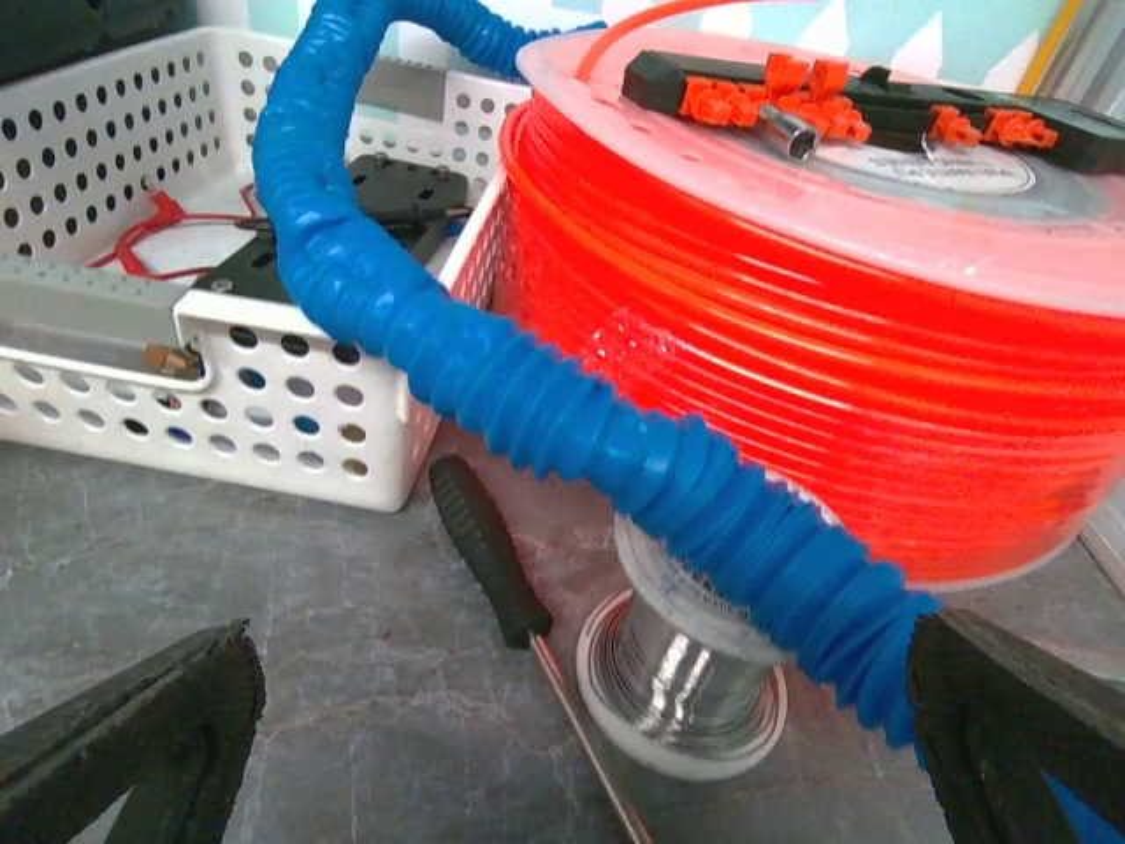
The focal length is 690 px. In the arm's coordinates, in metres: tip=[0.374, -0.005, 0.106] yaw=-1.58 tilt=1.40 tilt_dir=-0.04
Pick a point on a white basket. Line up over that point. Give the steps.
White basket: at (162, 113)
Going straight down, the gripper lands: below the image
Offset right in the image ≈ -0.217 m
Offset up in the image ≈ 0.331 m
Image right, in the arm's axes = (cos(yaw), sin(yaw)) = (cos(-1.58), sin(-1.58)) = (-0.009, -1.000)
Image up, in the arm's axes = (-sin(yaw), cos(yaw)) = (1.000, -0.009)
Move = offset right × image right + offset up × image up = -0.217 × (-0.009, -1.000) + 0.331 × (1.000, -0.009) = (0.333, 0.214) m
Target = tip + move = (0.374, -0.005) + (0.333, 0.214) = (0.707, 0.209) m
Distance to move = √(0.333² + 0.214²) = 0.396 m
Lined up to begin with (within 0.02 m)? 0.396 ≥ 0.02, so no
